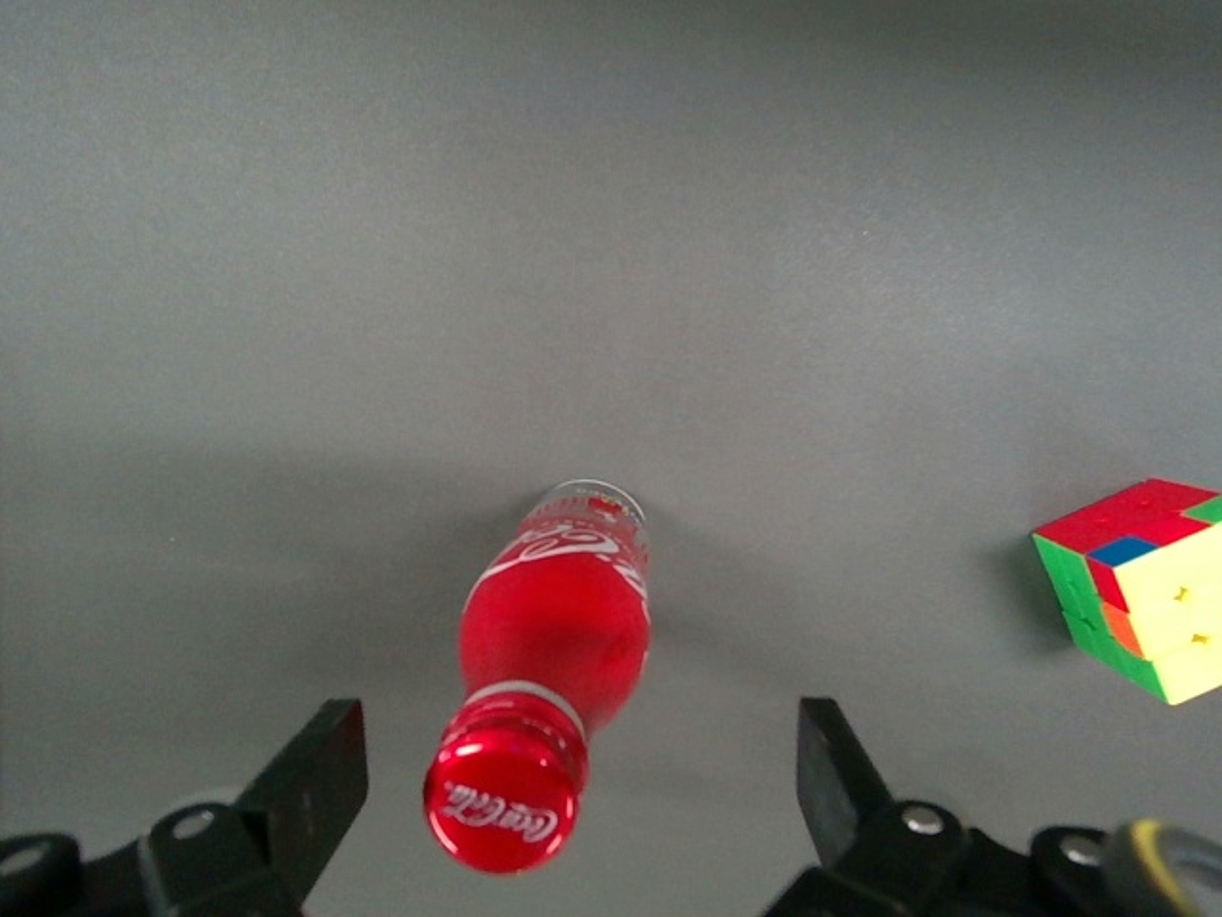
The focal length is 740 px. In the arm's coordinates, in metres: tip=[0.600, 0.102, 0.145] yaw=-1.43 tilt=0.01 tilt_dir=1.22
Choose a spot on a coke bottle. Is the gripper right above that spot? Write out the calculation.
Coke bottle: at (560, 621)
Going straight down, the gripper lands at: (573, 712)
Error right in the picture ~ -0.004 m
Error up in the picture ~ 0.014 m
Picture right, in the arm's axes = (cos(yaw), sin(yaw)) = (cos(-1.43), sin(-1.43)) = (0.140, -0.990)
Picture up, in the arm's axes = (-sin(yaw), cos(yaw)) = (0.990, 0.140)
Move = error right * picture right + error up * picture up = -0.004 * (0.140, -0.990) + 0.014 * (0.990, 0.140) = (0.013, 0.006) m
New position = tip + move = (0.600, 0.102) + (0.013, 0.006) = (0.613, 0.108) m
Length of the move = sqrt(0.013**2 + 0.006**2) = 0.014 m
Lined up (within 0.02 m)? 0.014 < 0.02, so yes
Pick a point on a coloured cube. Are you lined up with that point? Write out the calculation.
Coloured cube: at (1144, 591)
Going straight down, the gripper lands at: (573, 712)
Error right in the picture ~ 0.196 m
Error up in the picture ~ -0.011 m, after correcting for the viewing angle (in raw pixels, the point is above the landing spot)
Picture right, in the arm's axes = (cos(yaw), sin(yaw)) = (cos(-1.43), sin(-1.43)) = (0.140, -0.990)
Picture up, in the arm's axes = (-sin(yaw), cos(yaw)) = (0.990, 0.140)
Move = error right * picture right + error up * picture up = 0.196 * (0.140, -0.990) + (-0.011) * (0.990, 0.140) = (0.017, -0.196) m
New position = tip + move = (0.600, 0.102) + (0.017, -0.196) = (0.617, -0.094) m
Length of the move = sqrt(0.017**2 + (-0.196)**2) = 0.197 m
Lined up (within 0.02 m)? 0.197 >= 0.02, so no
